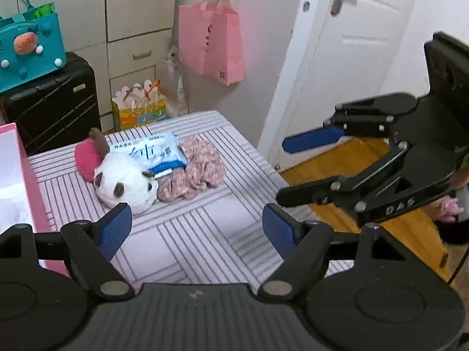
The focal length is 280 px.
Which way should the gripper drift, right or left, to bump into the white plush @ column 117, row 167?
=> left
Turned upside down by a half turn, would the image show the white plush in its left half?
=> no
